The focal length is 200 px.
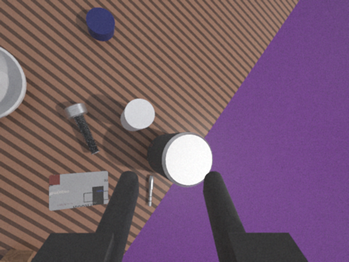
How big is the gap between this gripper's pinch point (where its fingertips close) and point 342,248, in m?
2.055

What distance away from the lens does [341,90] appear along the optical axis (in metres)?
1.577

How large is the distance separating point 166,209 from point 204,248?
0.331 metres

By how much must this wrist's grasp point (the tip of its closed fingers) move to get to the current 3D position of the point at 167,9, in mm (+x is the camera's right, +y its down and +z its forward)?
(-11, -262, 274)

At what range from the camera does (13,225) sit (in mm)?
293

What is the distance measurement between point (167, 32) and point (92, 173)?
0.289 meters

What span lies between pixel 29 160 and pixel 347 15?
2.316 metres

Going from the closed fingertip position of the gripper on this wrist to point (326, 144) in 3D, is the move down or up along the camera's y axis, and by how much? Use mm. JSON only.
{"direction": "down", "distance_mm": 75}

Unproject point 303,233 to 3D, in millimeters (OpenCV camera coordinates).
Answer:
(888, 704, 1388)

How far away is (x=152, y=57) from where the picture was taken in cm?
37.1

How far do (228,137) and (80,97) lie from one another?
3.359 feet

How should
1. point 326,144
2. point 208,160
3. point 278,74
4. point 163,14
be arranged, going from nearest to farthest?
point 208,160, point 163,14, point 278,74, point 326,144

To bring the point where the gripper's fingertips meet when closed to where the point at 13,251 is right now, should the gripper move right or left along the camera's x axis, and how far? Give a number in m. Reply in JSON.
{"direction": "left", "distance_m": 0.227}

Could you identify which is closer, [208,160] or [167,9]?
[208,160]

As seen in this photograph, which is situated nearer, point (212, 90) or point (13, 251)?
point (13, 251)

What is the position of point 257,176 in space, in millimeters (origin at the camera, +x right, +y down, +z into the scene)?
(530, 287, 1286)

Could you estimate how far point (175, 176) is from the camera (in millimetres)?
260

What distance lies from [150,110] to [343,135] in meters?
1.852

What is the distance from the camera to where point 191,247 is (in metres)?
1.121

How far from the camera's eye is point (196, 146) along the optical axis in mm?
272

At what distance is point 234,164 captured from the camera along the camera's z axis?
123.5 cm

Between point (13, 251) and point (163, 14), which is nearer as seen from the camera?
point (13, 251)

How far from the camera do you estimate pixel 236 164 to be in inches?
48.73

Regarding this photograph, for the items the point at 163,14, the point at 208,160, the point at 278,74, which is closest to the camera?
the point at 208,160

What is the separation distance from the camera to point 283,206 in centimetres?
134.2

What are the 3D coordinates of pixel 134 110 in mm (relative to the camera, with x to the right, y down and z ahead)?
(-54, -29, 277)

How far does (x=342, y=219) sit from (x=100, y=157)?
1923 mm
